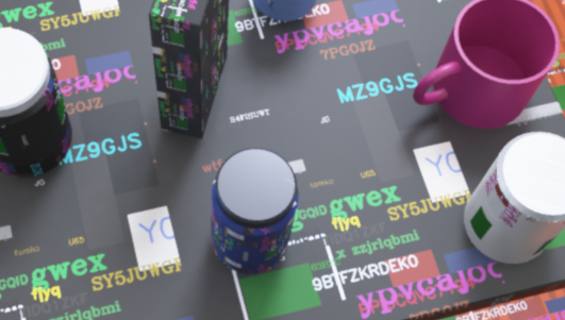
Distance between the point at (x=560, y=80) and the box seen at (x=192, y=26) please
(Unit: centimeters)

134.9 cm

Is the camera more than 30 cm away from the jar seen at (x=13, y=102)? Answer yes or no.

yes

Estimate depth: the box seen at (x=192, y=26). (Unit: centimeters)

66.7 cm

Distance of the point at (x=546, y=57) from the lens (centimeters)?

82.4 cm

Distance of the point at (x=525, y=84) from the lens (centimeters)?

78.8 cm

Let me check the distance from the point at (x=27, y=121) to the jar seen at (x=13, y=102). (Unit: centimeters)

2.6 cm

